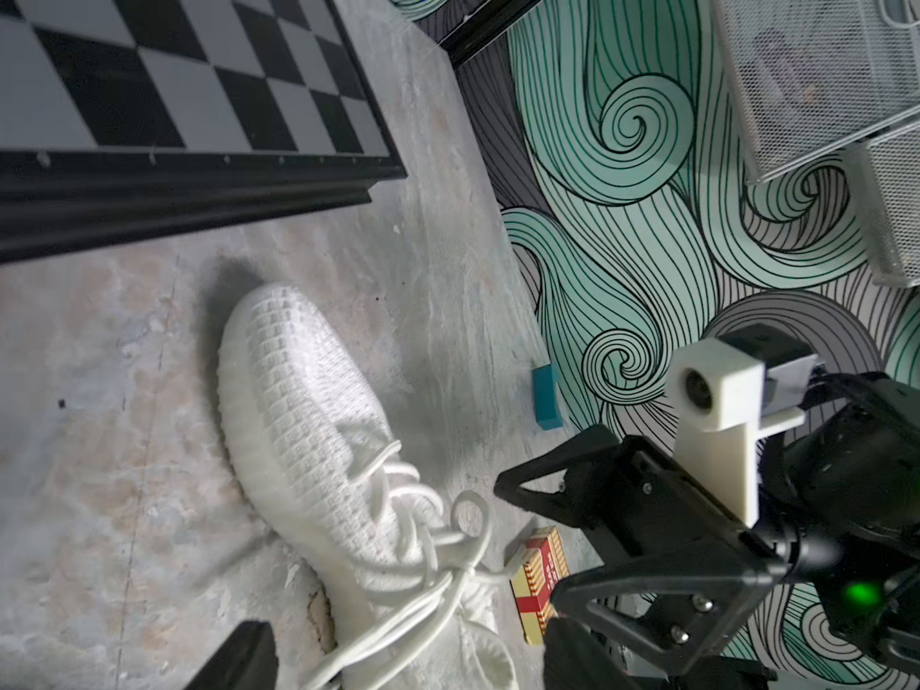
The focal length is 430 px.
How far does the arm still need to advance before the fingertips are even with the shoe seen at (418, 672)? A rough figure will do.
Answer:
approx. 5 centimeters
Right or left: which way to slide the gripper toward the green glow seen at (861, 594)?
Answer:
right
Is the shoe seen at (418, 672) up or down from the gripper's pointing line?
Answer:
down
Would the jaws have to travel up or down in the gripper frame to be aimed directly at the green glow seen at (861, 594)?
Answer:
down
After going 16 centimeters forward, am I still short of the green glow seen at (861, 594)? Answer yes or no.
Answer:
no
